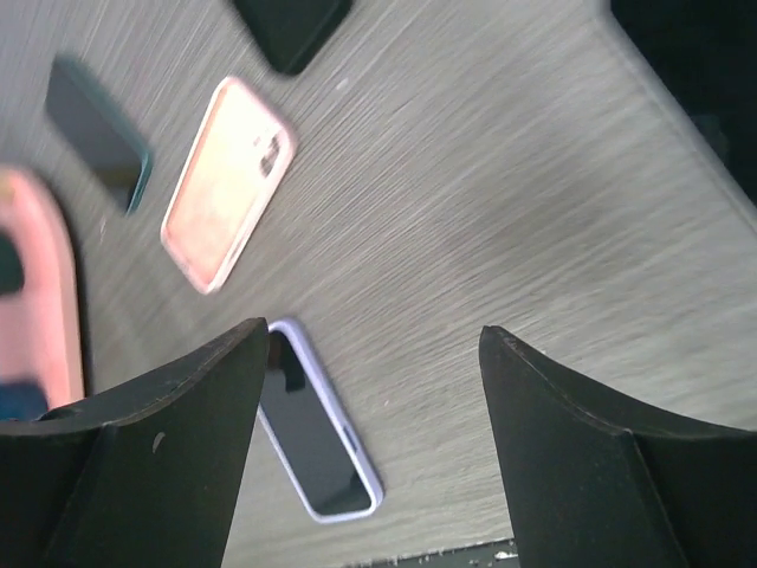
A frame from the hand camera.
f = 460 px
left shift needed to align gripper with the silver phone? Answer yes or no. yes
Does the TCP fall short of the silver phone after 2 cm along its heading? Answer yes or no. yes
